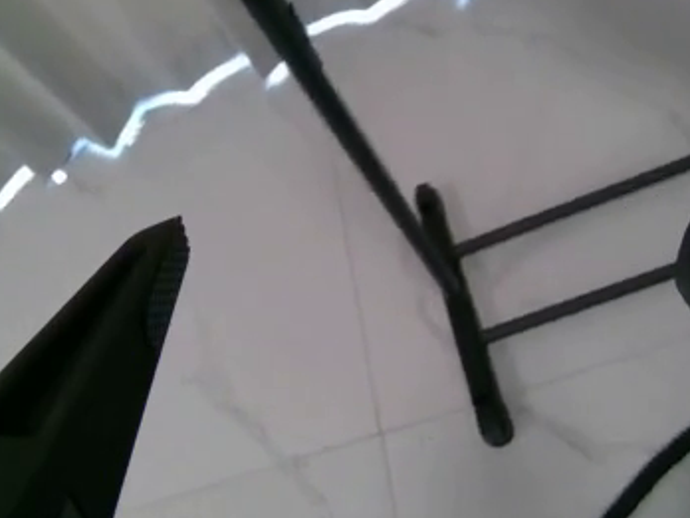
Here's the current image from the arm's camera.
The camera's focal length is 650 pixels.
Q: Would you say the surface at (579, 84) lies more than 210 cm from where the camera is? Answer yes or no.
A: no
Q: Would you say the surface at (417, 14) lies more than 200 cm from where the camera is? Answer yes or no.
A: no
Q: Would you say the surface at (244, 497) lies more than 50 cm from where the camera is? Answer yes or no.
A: yes
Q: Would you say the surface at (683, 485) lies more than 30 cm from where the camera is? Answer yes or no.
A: yes
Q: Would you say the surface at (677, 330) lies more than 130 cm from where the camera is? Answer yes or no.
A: no
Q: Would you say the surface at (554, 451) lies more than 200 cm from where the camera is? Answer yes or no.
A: no
